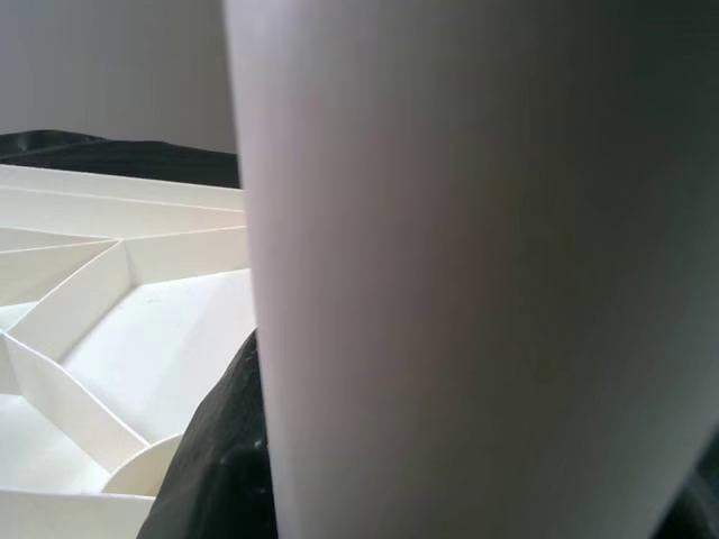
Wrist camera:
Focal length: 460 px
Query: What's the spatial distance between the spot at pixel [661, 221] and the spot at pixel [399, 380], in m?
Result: 0.044 m.
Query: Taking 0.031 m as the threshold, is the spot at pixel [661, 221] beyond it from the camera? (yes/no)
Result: Yes.
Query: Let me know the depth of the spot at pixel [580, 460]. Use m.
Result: 0.075 m.
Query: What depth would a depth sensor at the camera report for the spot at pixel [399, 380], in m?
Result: 0.071 m.
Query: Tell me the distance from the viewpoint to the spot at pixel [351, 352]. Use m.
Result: 0.072 m.
